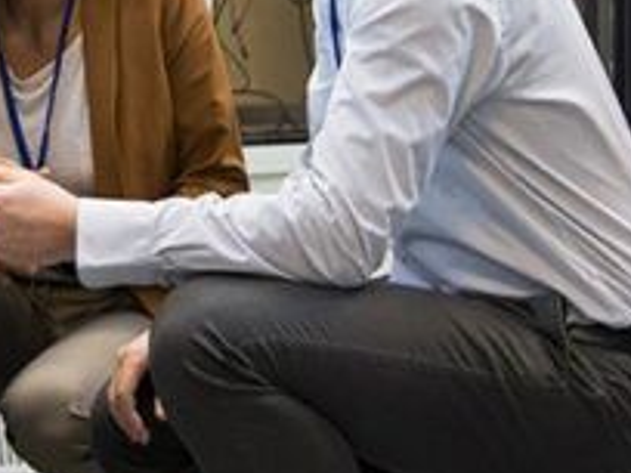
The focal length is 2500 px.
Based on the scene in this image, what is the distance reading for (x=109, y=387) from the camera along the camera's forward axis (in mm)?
2599

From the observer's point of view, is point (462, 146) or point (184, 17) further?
point (184, 17)

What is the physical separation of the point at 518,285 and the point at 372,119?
264 millimetres

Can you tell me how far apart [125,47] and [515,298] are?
711 mm

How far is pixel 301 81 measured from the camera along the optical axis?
7.80 metres

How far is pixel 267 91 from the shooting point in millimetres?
7715

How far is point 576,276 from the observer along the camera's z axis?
2.53 meters

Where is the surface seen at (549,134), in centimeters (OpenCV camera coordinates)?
(23, -10, 252)

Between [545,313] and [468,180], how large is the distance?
0.16 metres

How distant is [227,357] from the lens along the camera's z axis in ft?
7.93

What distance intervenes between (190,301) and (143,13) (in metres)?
0.67

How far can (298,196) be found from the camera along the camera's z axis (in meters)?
2.43

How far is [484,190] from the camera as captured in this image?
8.31ft

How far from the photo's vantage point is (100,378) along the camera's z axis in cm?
284

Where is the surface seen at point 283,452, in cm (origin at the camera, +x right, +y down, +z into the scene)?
(-3, 21, 243)

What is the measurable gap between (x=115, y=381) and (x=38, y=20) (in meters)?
0.69

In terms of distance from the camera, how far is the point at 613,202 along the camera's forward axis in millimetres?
2549

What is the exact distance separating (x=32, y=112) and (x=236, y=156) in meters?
0.26

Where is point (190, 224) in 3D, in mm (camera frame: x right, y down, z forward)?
(-125, -12, 2483)
